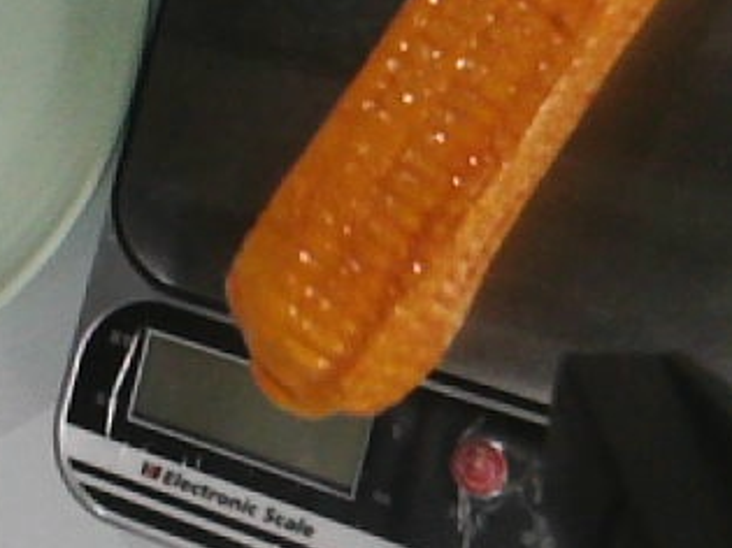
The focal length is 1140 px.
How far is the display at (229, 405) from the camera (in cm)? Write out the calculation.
True size ≈ 5.4 cm
Edges: (137, 372), (364, 455)
Apparent size = √((364 − 137)² + (455 − 372)²) = 242 px
Depth = focal length × true size ÷ apparent size = 1140 × 5.4 ÷ 242 = 25.4 cm
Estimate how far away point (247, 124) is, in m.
0.24
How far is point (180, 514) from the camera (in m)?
0.26
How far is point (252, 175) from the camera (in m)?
0.24
